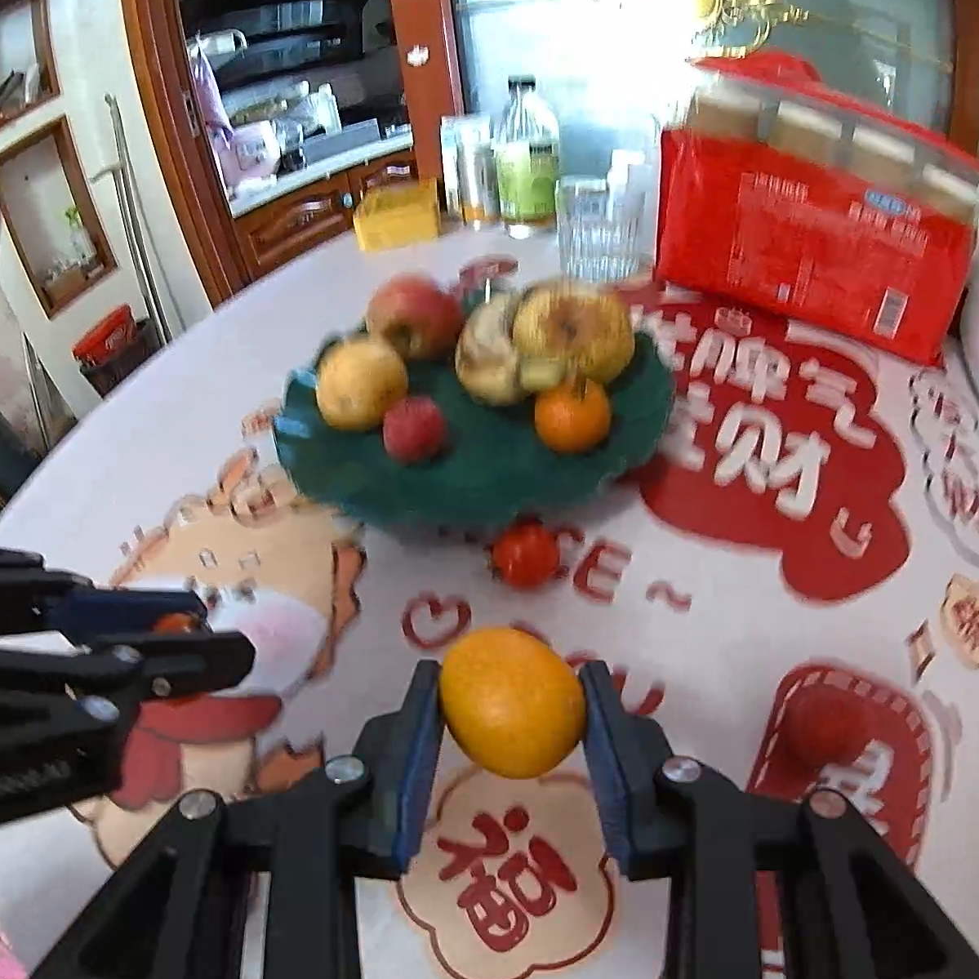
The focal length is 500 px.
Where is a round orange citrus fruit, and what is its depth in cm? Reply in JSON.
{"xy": [510, 699], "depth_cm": 9.8}
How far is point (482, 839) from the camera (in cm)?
16.0
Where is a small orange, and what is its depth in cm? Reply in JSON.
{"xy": [574, 416], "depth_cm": 24.3}
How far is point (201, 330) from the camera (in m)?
0.447
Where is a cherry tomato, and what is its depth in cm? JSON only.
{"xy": [524, 555], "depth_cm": 20.8}
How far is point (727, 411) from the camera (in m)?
0.286
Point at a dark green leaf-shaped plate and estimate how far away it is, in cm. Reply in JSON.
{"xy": [492, 474], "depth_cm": 25.7}
